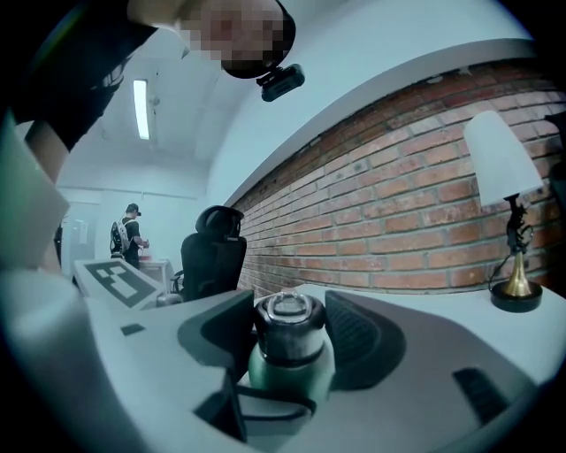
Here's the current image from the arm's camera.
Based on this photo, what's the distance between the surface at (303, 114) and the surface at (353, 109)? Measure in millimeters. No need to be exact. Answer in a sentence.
Going straight from the surface at (303, 114) to the surface at (353, 109) covers 217 millimeters.
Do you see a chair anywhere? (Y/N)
Y.
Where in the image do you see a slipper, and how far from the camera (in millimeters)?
No slipper in view, so I can't say.
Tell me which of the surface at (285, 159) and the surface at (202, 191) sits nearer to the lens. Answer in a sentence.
For the surface at (285, 159) versus the surface at (202, 191), closer to the camera is the surface at (285, 159).
